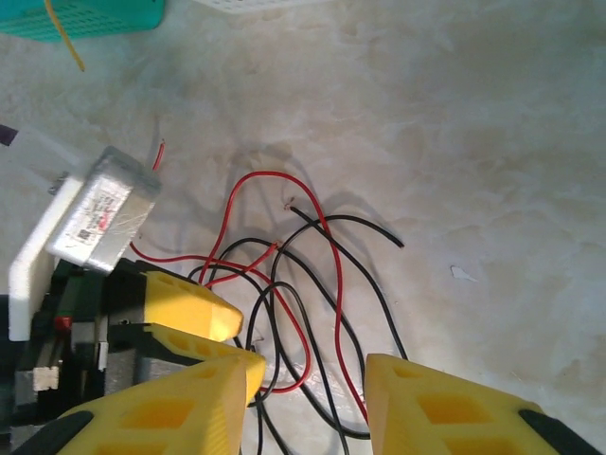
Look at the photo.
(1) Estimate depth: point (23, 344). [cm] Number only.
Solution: 14
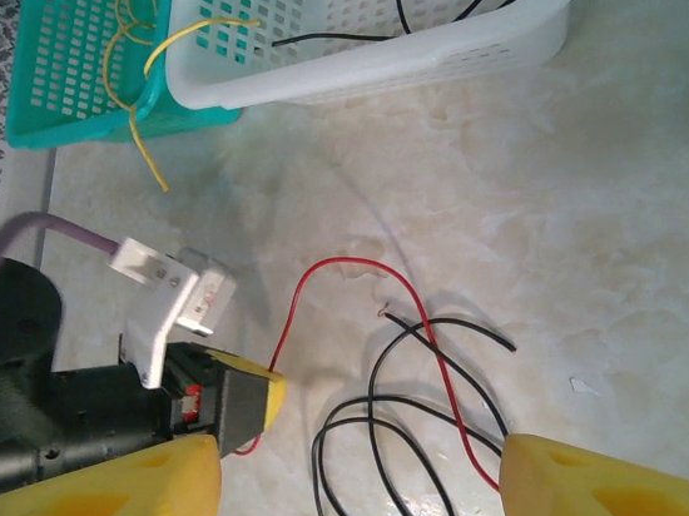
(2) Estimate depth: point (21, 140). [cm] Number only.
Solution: 46
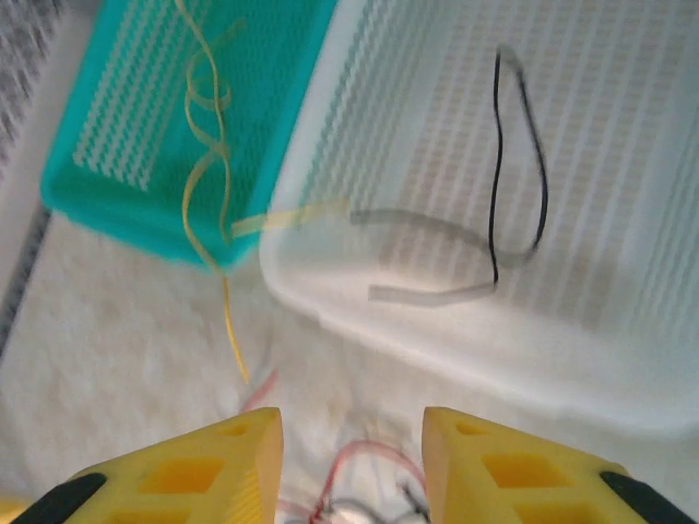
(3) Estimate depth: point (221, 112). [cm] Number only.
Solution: 46
